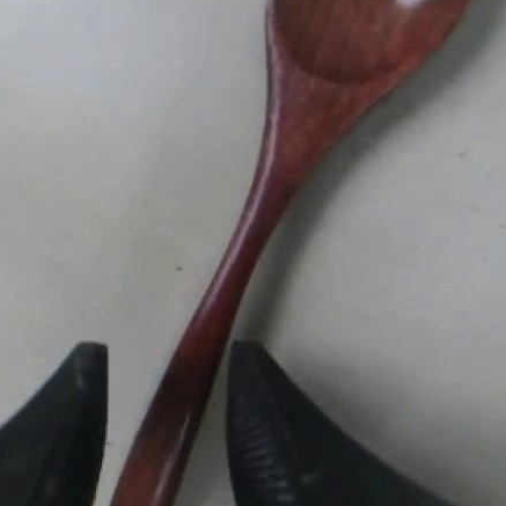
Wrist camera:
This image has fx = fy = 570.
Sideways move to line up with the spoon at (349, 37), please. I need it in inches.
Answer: right by 1.4 inches
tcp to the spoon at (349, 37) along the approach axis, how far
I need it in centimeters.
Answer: ~1.9 centimeters
